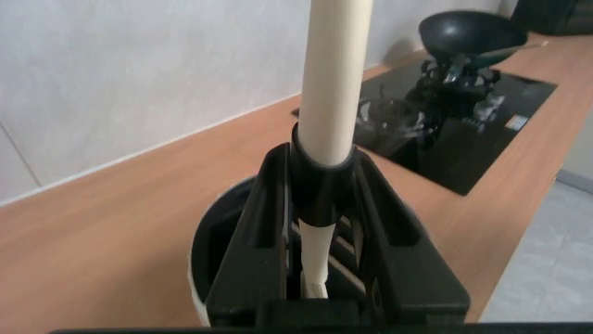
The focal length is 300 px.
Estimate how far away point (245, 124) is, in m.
0.664
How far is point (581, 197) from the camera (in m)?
1.438
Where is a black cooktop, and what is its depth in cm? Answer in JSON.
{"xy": [451, 161], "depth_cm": 54.3}
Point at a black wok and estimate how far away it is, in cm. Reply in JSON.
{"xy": [466, 32], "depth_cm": 83.6}
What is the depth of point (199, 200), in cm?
45.8
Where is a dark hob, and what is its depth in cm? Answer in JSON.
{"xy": [446, 140], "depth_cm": 59.0}
